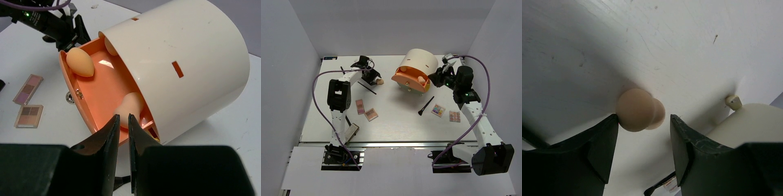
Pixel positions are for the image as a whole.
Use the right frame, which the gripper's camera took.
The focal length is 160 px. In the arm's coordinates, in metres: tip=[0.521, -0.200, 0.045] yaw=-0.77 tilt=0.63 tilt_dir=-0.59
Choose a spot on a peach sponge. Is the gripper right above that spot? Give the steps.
Peach sponge: at (638, 109)
Going straight down, the gripper lands at: (643, 117)
Offset right in the picture ≈ -0.005 m
Offset up in the picture ≈ 0.014 m
Picture right, in the arm's axes = (cos(yaw), sin(yaw)) = (cos(-0.77), sin(-0.77)) = (0.718, -0.696)
Picture up, in the arm's axes = (-sin(yaw), cos(yaw)) = (0.696, 0.718)
Move = offset right × picture right + offset up × picture up = -0.005 × (0.718, -0.696) + 0.014 × (0.696, 0.718) = (0.006, 0.014) m
Target = tip + move = (0.521, -0.200) + (0.006, 0.014) = (0.527, -0.186) m
Length of the move = √(0.006² + 0.014²) = 0.015 m
Lined up (within 0.02 m)? 0.015 < 0.02, so yes
